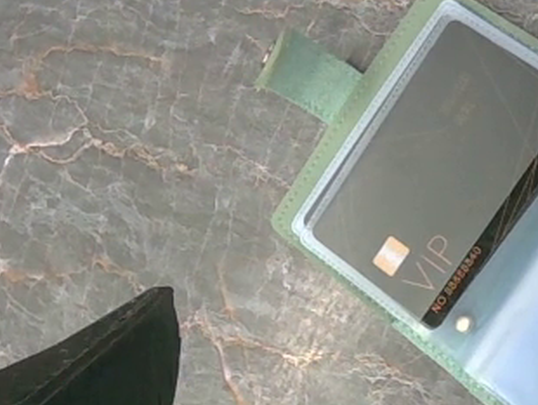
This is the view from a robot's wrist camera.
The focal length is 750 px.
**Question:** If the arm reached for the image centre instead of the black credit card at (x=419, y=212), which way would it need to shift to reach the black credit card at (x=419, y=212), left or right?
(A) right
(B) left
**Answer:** A

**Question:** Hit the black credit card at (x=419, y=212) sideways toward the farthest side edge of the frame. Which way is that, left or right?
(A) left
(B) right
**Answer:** A

